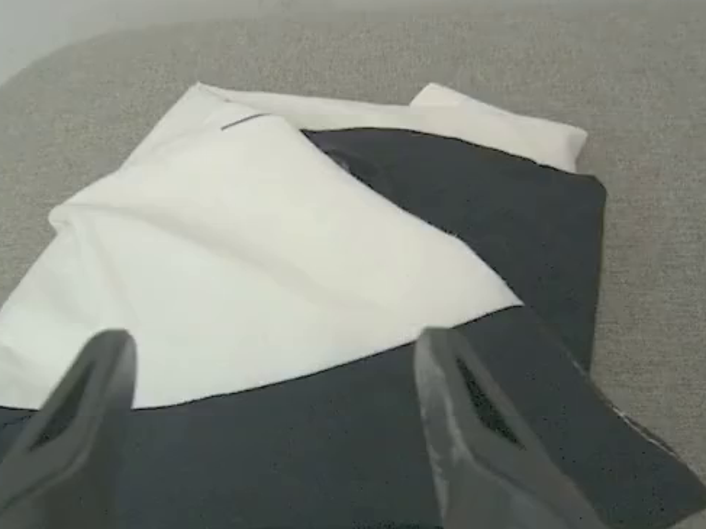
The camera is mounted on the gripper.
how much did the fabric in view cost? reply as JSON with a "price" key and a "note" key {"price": null, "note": "can't tell the price from a photo"}
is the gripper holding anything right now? nothing gripped, jaws are open
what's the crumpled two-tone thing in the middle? It's a loosely folded piece of fabric, part white and part dark grey.
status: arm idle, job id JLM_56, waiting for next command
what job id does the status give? The job id is JLM_56.
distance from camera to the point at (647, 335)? 10.1in.
